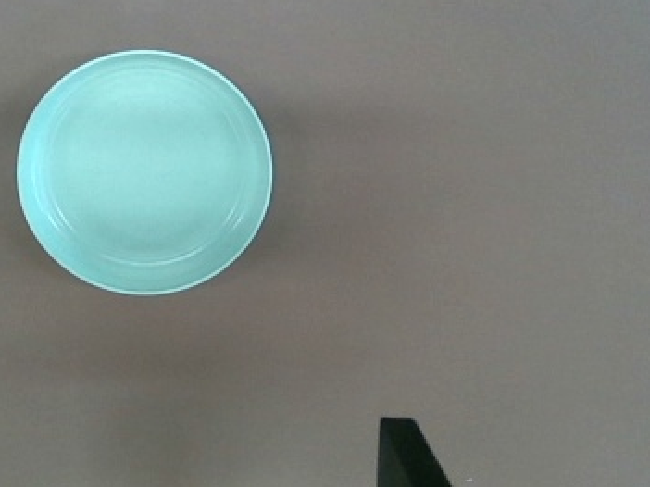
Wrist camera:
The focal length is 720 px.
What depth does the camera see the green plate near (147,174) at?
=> roughly 58.2 centimeters
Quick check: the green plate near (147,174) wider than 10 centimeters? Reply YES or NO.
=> YES
